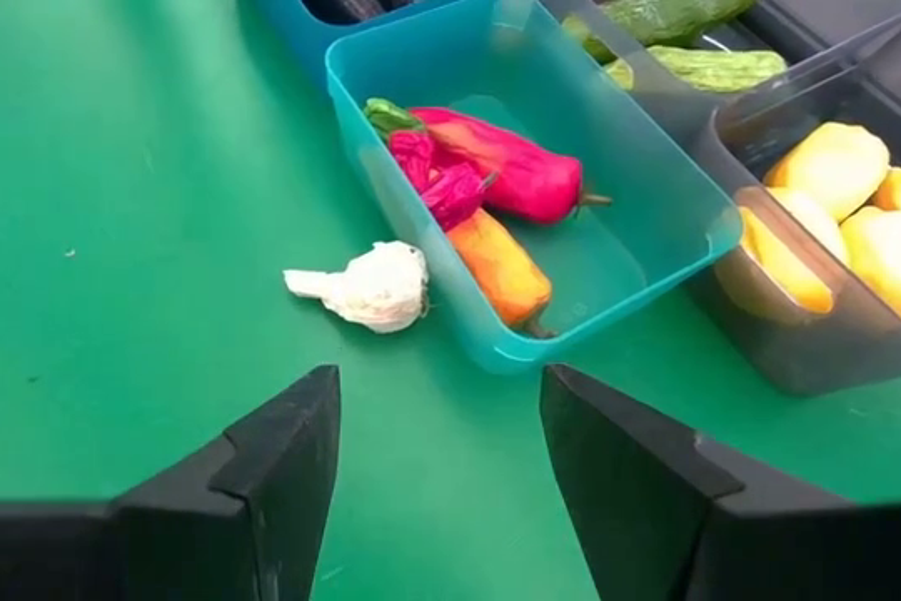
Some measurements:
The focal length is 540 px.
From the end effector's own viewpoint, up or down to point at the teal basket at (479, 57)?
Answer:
up
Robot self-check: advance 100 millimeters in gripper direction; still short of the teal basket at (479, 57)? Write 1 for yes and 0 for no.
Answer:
1
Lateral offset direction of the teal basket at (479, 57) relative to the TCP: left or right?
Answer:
right
